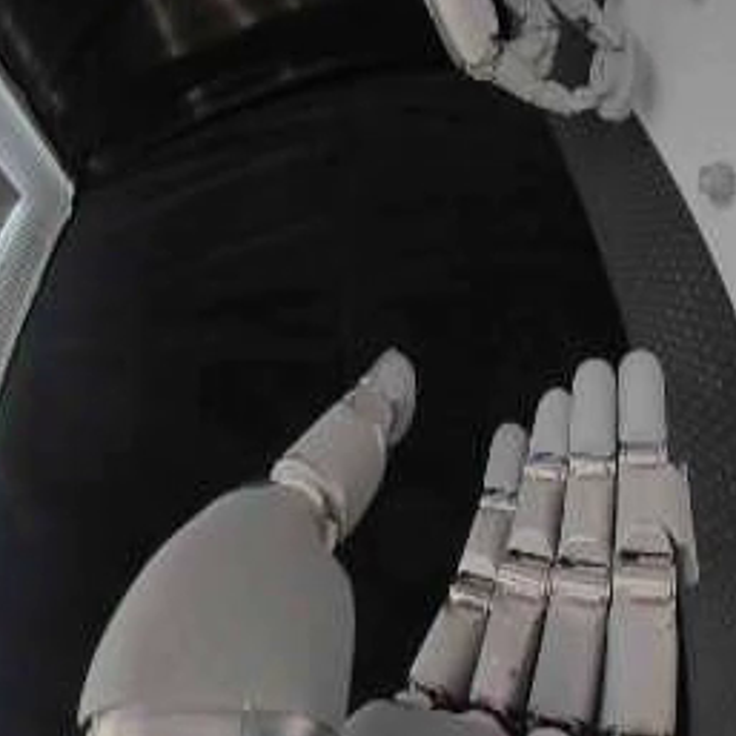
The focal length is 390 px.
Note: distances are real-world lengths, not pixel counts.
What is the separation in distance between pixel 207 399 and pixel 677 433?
75.6 centimetres

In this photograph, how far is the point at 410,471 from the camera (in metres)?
0.62

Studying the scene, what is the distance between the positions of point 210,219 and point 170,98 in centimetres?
58.6

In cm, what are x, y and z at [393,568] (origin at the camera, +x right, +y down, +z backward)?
(3.8, 23.8, -54.9)

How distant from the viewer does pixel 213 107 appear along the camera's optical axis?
1297mm

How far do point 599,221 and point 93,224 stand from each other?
149.8 centimetres

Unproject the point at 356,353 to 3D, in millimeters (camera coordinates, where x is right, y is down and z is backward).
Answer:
(-21, -22, -736)

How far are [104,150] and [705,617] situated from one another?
1.85 meters

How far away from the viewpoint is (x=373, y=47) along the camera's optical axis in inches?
46.84

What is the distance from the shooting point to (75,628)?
0.57 meters

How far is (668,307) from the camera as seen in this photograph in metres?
0.28

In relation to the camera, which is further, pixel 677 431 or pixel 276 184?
pixel 276 184

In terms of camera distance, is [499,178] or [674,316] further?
[499,178]

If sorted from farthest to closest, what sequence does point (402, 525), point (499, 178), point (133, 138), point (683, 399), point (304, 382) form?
1. point (133, 138)
2. point (499, 178)
3. point (304, 382)
4. point (402, 525)
5. point (683, 399)

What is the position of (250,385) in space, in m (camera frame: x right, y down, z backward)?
(-0.228, 0.021, -0.747)

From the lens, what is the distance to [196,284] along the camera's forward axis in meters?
0.92

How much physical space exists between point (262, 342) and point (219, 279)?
223 millimetres

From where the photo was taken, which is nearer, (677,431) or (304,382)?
(677,431)

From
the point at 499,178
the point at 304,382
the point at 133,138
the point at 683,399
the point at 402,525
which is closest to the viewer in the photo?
the point at 683,399

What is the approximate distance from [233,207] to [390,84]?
612 mm

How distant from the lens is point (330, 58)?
48.00 inches

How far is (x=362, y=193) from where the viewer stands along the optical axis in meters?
0.96

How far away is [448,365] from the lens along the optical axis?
27.37 inches
